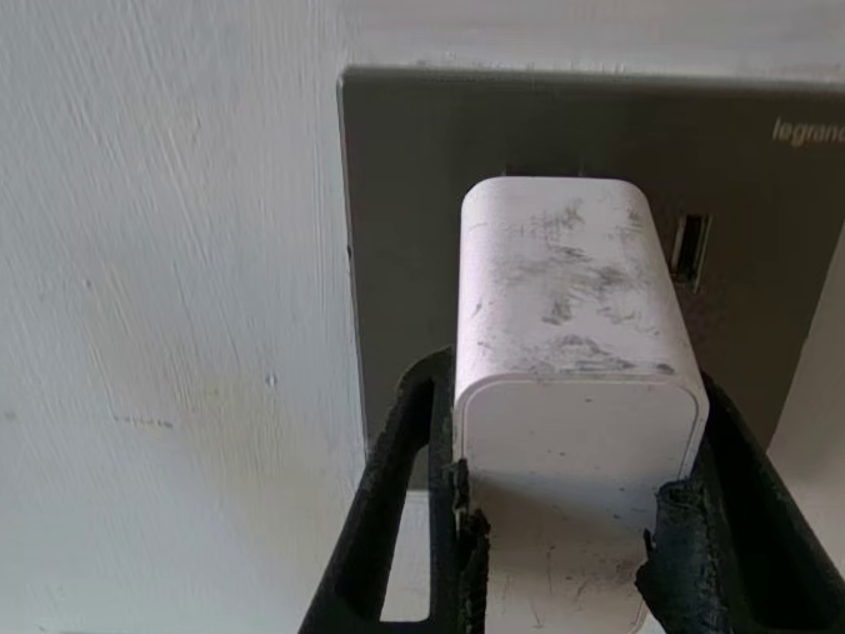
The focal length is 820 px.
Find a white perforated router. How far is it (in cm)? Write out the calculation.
Location: (578, 383)
Endpoints: (454, 409), (706, 413)
Size in pixels = √((706 - 454)² + (413 - 409)²) = 252 px
True size ≈ 3.0 cm
Depth = focal length × true size / size in pixels = 820 × 3.0 / 252 = 9.8 cm
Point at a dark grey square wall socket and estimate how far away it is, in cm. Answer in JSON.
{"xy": [739, 151], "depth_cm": 13.9}
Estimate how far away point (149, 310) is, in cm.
16.2
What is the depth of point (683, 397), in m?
0.097
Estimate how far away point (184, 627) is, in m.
0.223
